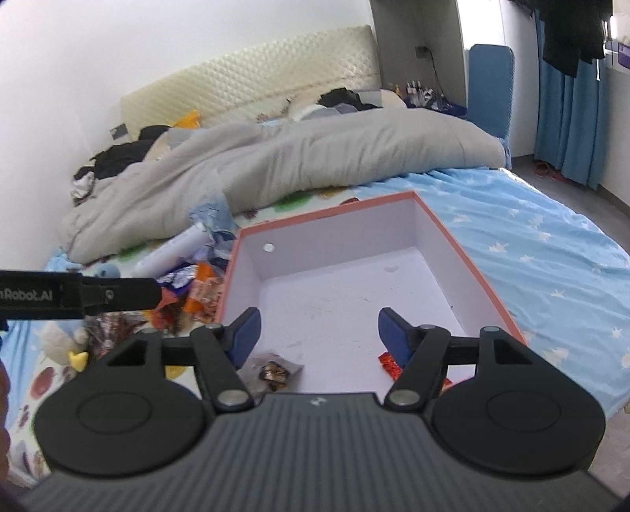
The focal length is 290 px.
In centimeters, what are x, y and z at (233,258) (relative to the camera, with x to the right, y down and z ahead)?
(-13.1, 2.2, 42.5)

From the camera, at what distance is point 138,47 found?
1425mm

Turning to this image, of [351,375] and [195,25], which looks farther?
[195,25]

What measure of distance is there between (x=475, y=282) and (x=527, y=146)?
217.3 centimetres

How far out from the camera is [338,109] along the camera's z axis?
4.016 ft

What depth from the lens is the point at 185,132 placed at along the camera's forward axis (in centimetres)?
107.7

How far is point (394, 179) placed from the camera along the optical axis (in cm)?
76.6

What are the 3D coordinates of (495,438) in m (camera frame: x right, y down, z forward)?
(0.033, 0.037, 0.038)

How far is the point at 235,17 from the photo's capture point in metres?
1.466

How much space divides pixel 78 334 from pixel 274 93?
1.772 metres

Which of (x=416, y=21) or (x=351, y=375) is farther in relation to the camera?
(x=416, y=21)

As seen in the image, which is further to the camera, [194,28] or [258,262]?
[194,28]

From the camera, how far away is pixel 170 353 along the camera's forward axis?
0.259 ft

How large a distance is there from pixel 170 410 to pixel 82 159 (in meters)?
2.512

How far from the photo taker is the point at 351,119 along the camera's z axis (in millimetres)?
945

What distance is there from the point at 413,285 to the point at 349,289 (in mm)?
107

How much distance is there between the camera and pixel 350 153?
2.497 ft

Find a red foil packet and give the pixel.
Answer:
(389, 364)

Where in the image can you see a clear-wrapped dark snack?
(273,370)
